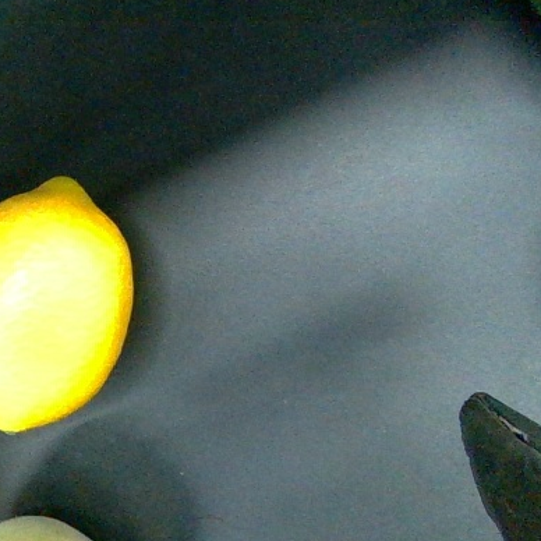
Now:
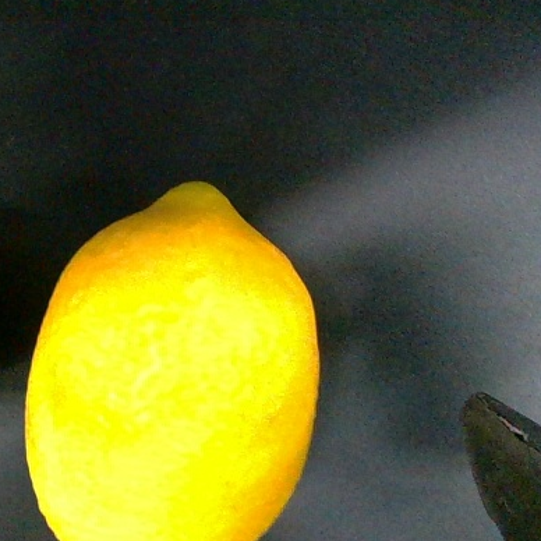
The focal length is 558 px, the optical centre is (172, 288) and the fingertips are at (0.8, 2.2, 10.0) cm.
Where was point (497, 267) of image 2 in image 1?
[243, 244]
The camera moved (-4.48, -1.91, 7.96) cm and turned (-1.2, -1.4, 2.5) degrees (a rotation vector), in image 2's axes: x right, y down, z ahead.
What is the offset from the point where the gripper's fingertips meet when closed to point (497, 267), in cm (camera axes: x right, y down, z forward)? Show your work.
Same point in image 1: (243, 244)
Lens distortion: small
Without the rotation = (243, 244) rotated by (1.2, 1.4, -2.5) degrees = (255, 229)
Shift in x = 255 − 497 = -242 px
Pixels from centre = 255 − 172 = 83 px
Depth = (focal length × move right − pixels from centre × move ahead) ÷ shift = (558 × (-4.48) − 83 × 7.96) ÷ (-242) = (-2499.84 − 660.68) ÷ (-242) = -3160.52 ÷ (-242) = 13.1 cm
Right of the camera = (x − centre x) × depth ÷ focal length = (497 − 172) × 13.1 ÷ 558 = 7.6 cm
Down from the camera = (y − centre y) × depth ÷ focal length = (267 − 288) × 13.1 ÷ 558 = -0.5 cm
Offset = (right, down, depth) − fingertips = (7.6, -0.5, 13.1) − (0.8, 2.2, 10.0) = (6.8, -2.7, 3.1) cm
Between the fingers? no
